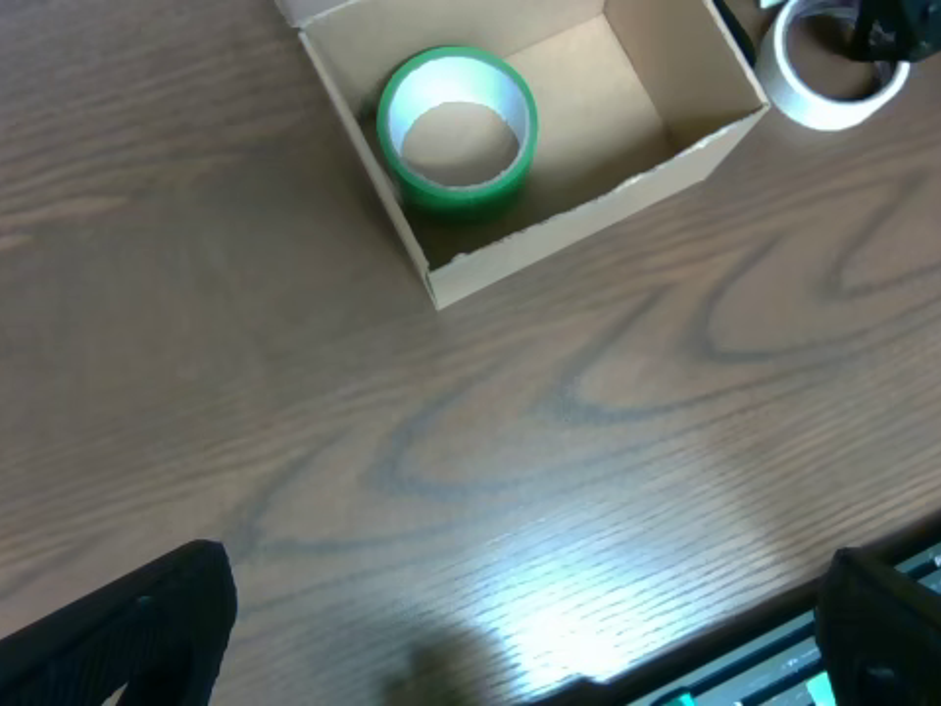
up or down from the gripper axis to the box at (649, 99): up
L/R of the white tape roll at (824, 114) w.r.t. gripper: right
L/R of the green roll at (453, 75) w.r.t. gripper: left
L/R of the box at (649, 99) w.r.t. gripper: right
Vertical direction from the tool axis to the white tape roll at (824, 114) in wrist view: up
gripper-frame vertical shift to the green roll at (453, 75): up 5.5 cm
